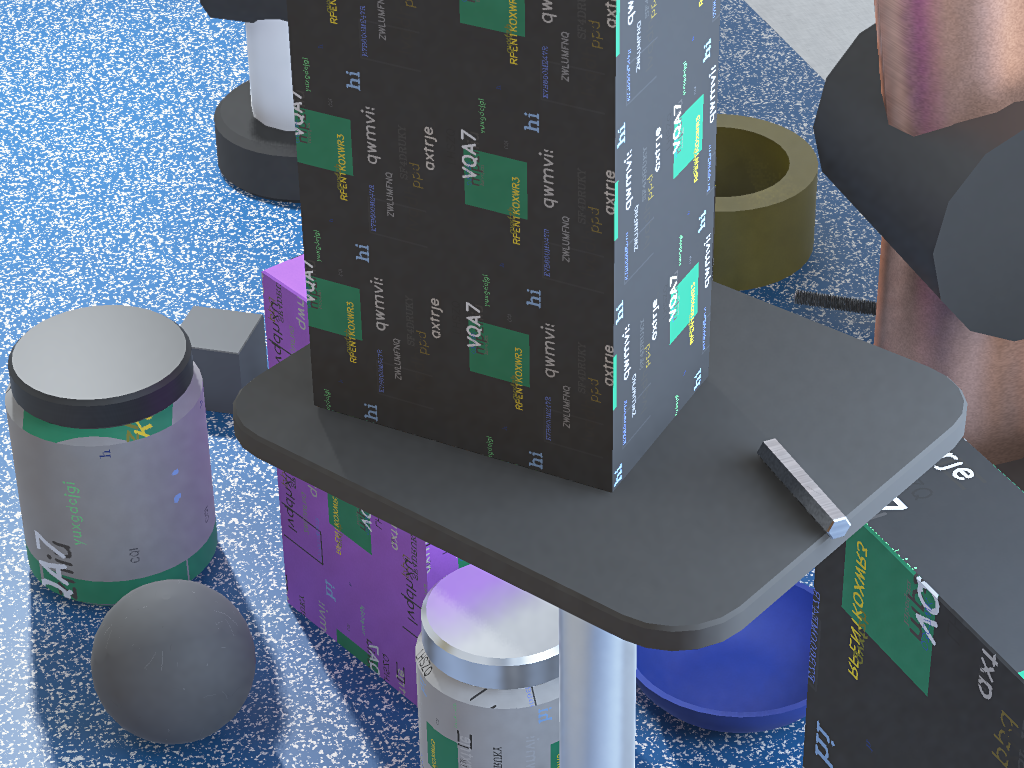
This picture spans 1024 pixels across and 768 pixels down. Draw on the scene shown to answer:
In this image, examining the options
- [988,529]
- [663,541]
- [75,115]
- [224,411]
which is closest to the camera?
[663,541]

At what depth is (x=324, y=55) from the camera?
66.9 cm

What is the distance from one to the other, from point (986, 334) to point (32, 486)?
410mm

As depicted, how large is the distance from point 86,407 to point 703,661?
0.918 feet

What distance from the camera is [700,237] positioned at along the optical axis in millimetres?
710

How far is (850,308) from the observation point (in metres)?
1.337

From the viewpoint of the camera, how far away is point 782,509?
69.2 centimetres

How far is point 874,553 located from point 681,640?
0.672 ft

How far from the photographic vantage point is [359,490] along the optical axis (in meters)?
0.703

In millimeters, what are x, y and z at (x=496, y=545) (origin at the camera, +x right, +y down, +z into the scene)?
(-4, 42, 681)

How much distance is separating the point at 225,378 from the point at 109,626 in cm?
23.6

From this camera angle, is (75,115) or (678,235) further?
(75,115)

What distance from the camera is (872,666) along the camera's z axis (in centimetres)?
86.7

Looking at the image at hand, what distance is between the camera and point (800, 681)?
1104 millimetres

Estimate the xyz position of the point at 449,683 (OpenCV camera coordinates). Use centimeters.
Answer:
(-2.3, 11.0, 97.4)

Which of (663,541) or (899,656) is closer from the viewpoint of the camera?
(663,541)

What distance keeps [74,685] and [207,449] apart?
118 millimetres

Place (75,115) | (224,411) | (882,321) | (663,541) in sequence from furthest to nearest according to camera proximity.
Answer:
(75,115), (224,411), (882,321), (663,541)

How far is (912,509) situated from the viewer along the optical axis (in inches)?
33.56

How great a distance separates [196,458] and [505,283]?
19.10 inches

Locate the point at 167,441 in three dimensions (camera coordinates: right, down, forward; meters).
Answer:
(-0.146, 0.024, 1.119)

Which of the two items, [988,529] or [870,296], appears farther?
[870,296]

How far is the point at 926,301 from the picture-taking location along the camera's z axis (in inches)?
44.87
